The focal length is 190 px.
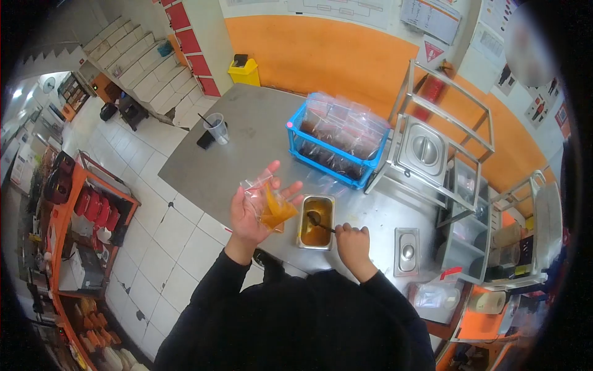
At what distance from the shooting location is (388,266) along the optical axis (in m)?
0.538

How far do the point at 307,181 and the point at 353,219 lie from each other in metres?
0.216

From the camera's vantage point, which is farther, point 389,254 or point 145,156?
point 145,156

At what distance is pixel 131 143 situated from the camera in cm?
197.3

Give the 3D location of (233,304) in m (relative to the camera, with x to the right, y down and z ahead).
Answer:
(-0.112, 0.261, 0.345)

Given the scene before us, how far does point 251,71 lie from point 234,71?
18.4cm

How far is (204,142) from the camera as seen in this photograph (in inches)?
32.20

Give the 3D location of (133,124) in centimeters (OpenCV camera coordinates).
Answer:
(-223.4, -88.8, 204.3)

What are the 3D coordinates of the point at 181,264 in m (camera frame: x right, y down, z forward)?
(-0.894, 0.693, 1.364)

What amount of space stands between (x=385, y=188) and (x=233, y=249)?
0.603 m

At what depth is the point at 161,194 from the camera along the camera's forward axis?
5.479 ft

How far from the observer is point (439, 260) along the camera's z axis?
1.653 ft

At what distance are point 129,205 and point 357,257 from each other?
6.919ft

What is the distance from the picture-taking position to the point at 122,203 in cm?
142.6

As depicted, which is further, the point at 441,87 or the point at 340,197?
the point at 441,87

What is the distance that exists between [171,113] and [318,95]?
6.915ft

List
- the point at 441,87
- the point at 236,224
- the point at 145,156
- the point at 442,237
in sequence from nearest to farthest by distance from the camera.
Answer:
1. the point at 236,224
2. the point at 442,237
3. the point at 441,87
4. the point at 145,156

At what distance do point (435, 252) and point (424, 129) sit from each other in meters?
0.459

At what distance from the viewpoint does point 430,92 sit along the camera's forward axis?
1.011 m

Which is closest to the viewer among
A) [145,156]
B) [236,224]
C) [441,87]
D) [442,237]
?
[236,224]

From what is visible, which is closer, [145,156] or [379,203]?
[379,203]

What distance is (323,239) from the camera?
612mm

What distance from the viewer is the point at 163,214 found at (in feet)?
5.131
